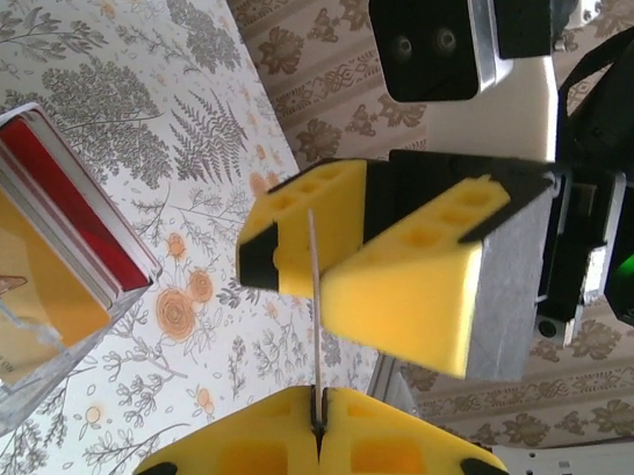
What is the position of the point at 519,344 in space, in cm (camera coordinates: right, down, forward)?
(5.7, 3.0, 12.8)

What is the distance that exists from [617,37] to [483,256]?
0.515ft

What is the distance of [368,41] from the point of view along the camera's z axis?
622 mm

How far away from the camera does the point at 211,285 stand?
38.3 centimetres

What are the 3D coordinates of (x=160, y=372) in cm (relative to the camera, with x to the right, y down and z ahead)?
(-10.6, 9.1, 30.3)

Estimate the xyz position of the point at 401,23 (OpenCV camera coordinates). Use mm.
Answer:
(29, -74, 157)

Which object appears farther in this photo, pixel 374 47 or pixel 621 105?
pixel 374 47

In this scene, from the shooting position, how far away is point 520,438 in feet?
2.297

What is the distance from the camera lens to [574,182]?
15.0cm

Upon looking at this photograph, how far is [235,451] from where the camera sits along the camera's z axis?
0.069 metres

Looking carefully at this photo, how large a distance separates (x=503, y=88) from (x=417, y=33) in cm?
3.4

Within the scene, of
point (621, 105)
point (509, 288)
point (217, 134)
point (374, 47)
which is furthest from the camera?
point (374, 47)

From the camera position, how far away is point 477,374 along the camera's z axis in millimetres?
114

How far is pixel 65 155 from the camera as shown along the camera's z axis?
7.36 inches

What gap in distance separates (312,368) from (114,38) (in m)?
0.374

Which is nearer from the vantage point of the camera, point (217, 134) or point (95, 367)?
point (95, 367)

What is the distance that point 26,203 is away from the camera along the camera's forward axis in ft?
0.594

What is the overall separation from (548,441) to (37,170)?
77.0cm

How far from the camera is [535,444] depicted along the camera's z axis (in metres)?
0.696

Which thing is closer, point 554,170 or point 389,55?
point 554,170

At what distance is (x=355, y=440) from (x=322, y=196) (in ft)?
0.323

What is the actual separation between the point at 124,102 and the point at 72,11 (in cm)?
7.3

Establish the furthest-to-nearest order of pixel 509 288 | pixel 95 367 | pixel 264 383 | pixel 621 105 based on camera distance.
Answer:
pixel 264 383, pixel 95 367, pixel 621 105, pixel 509 288
